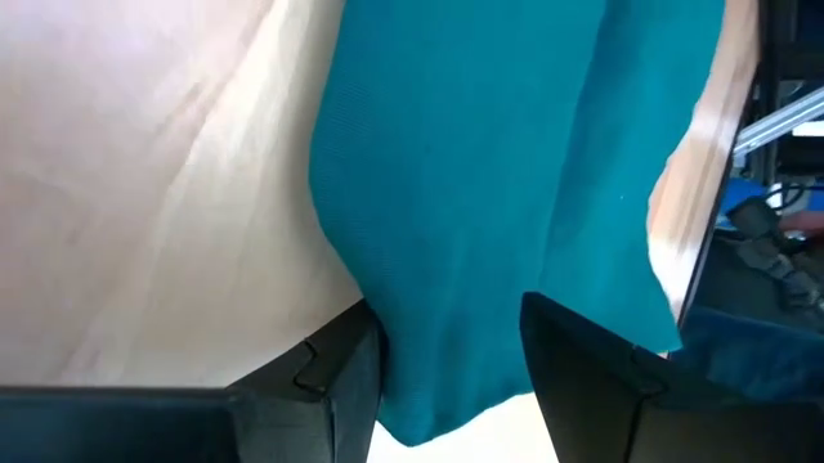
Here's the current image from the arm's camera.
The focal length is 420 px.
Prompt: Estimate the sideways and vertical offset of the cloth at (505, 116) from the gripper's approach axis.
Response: 1.8 cm to the right and 4.6 cm up

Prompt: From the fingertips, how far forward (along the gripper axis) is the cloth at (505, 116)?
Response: about 4.2 cm

